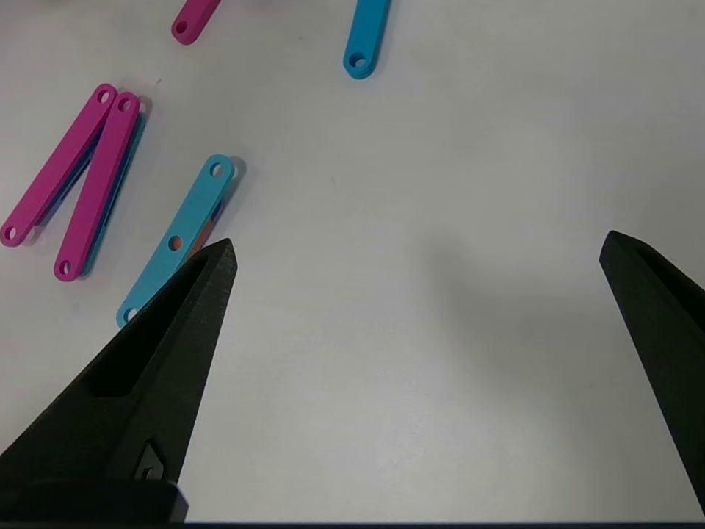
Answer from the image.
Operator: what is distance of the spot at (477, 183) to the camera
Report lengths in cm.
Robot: Approximately 24.7 cm
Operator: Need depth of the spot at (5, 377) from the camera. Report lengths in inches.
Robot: Approximately 12.9 in
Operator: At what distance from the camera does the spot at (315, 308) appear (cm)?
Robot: Approximately 26.3 cm
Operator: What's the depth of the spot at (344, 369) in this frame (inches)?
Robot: Approximately 9.9 in
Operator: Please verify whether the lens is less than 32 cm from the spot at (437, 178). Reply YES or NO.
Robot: YES
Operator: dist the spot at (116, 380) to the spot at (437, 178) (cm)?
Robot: Approximately 20.3 cm
